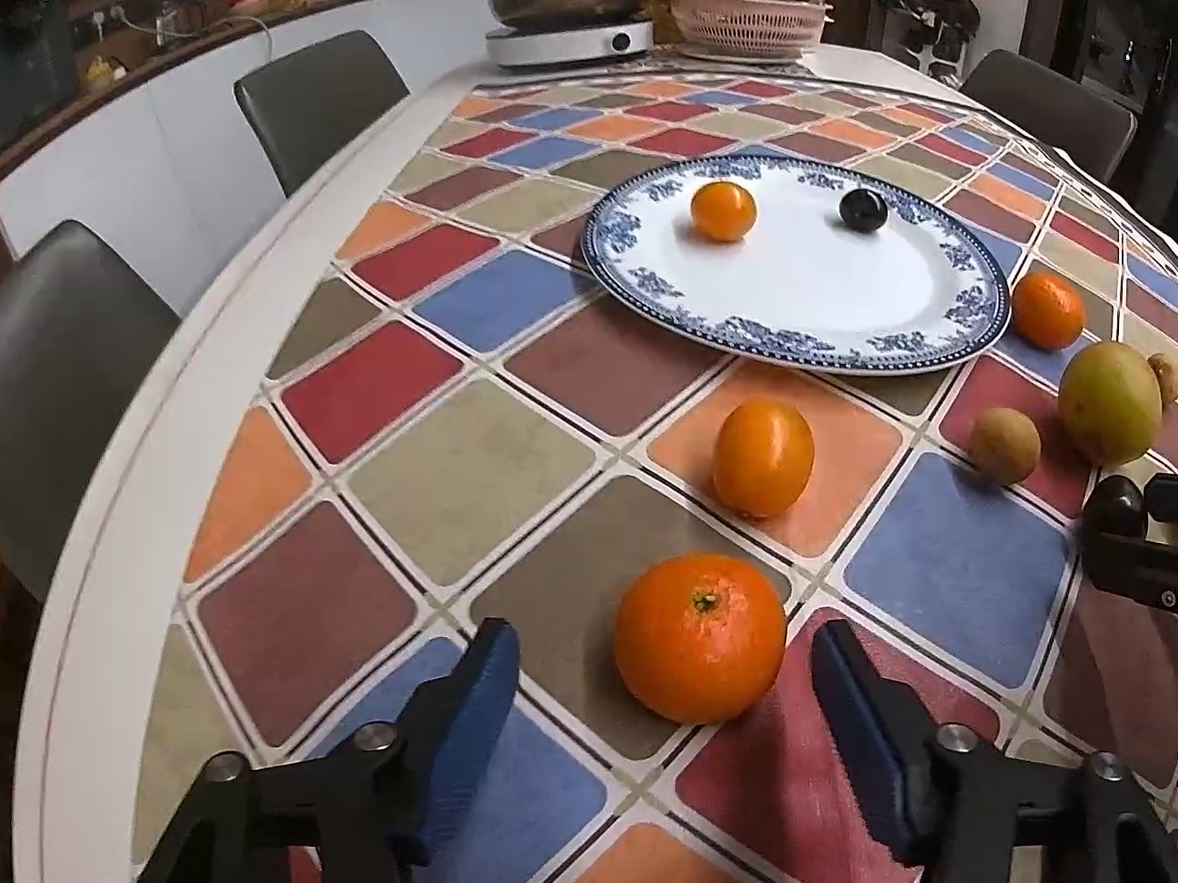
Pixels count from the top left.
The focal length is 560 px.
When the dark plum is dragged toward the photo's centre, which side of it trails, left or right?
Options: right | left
right
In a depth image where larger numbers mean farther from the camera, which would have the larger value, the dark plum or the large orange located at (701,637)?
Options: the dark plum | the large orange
the dark plum
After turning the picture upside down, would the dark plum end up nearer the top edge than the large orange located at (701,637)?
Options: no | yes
no
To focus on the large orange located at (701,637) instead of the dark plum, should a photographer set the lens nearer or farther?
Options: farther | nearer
nearer
